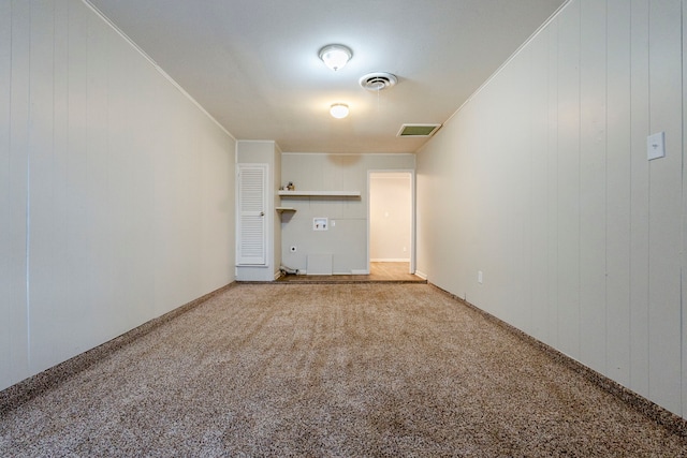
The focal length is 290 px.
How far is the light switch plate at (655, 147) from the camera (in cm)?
130.0
